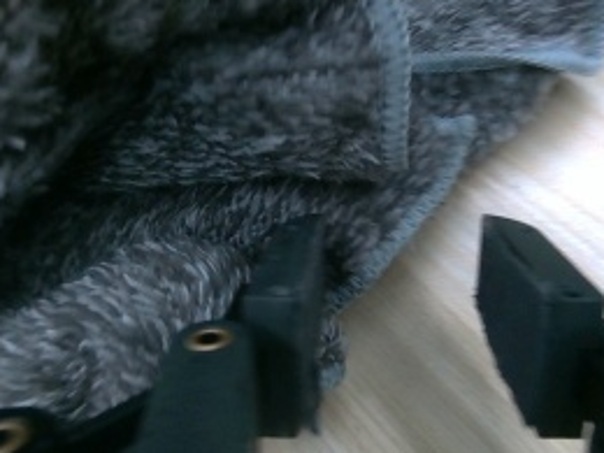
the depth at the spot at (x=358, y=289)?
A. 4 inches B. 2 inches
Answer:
A
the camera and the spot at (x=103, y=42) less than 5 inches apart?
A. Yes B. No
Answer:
A
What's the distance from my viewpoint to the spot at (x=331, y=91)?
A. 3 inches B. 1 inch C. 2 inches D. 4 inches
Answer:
D
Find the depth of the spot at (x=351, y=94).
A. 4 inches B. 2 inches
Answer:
A
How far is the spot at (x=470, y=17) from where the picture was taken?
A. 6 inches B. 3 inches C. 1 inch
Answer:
A
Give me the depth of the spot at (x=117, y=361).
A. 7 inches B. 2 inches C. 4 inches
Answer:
C
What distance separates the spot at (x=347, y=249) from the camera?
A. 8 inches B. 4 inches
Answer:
B
